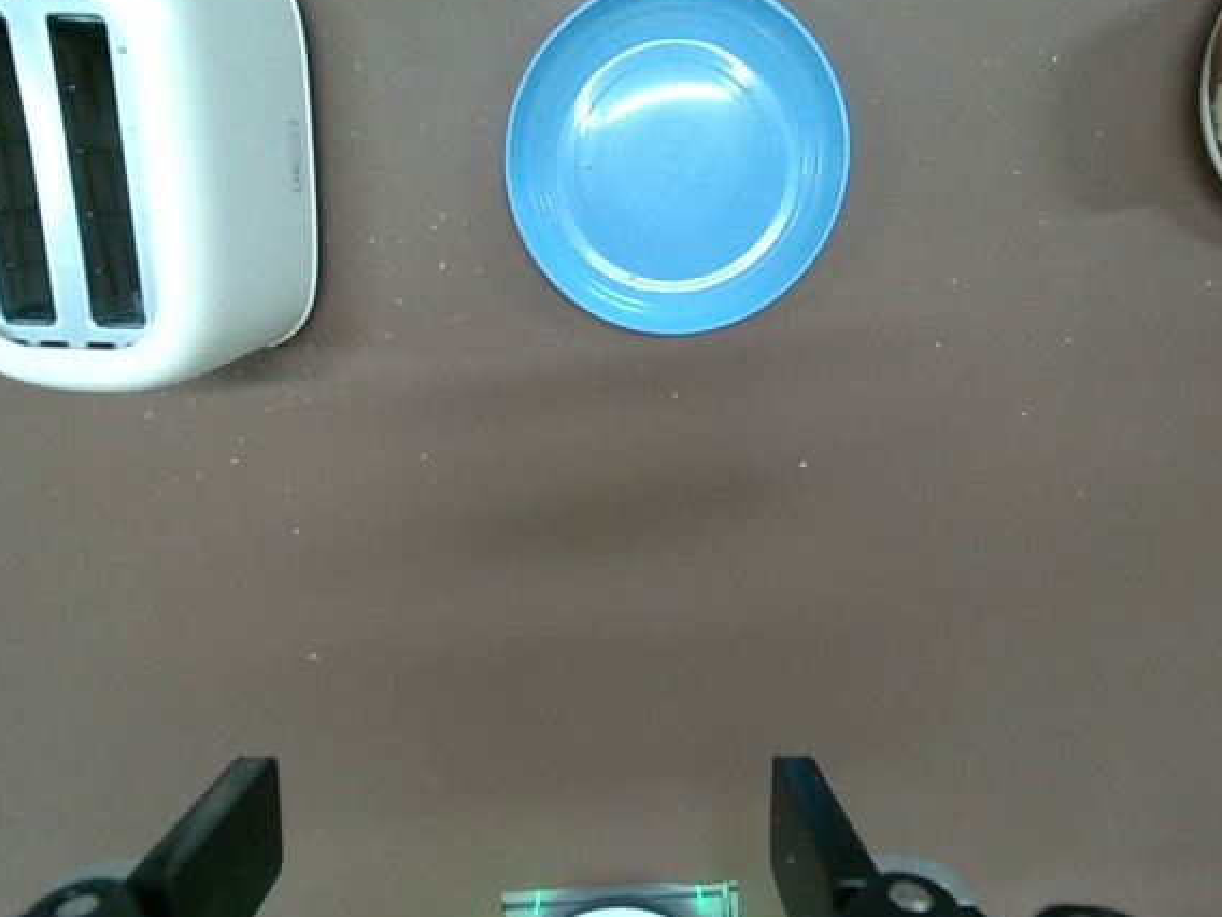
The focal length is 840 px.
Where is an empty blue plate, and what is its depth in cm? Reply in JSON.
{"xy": [678, 151], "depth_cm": 49.5}
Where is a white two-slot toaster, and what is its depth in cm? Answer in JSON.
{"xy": [104, 151], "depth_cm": 38.3}
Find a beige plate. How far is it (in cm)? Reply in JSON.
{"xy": [1210, 117], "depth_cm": 46.3}
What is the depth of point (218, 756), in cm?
65.0
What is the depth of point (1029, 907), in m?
0.68
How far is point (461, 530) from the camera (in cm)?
58.5
